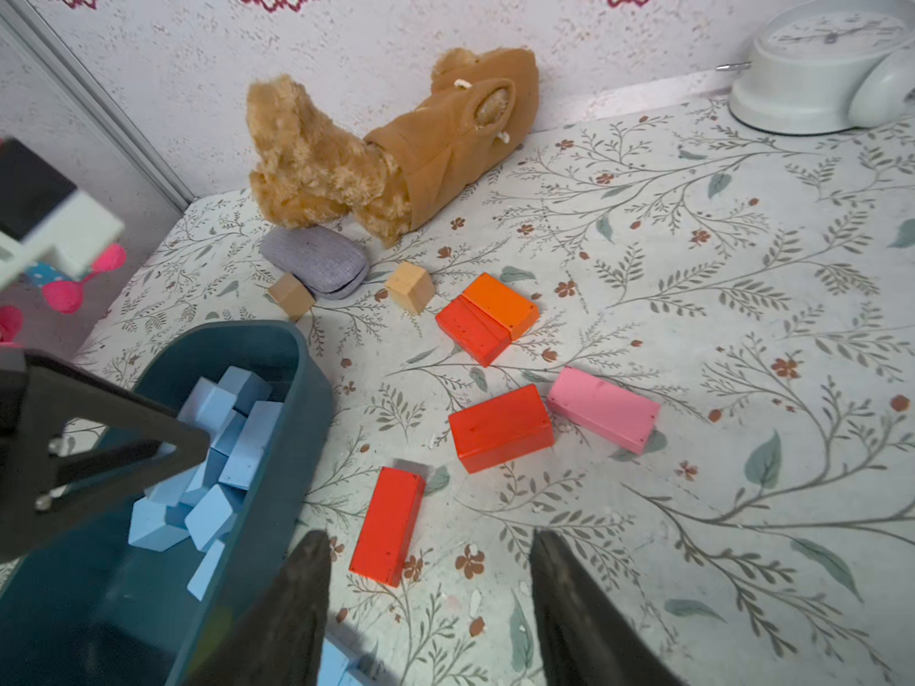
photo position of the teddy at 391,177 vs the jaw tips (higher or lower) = Higher.
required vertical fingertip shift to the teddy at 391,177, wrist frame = Up 52 millimetres.
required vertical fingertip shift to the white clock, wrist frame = Up 133 millimetres.
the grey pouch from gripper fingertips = 339 millimetres.
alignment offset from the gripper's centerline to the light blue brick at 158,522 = Left 196 millimetres; down 145 millimetres.
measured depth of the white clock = 288 millimetres.
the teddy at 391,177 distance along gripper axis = 310 millimetres.
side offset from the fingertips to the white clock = Right 309 millimetres.
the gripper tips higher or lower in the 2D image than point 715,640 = Higher.
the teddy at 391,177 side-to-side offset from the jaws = Left 39 millimetres.
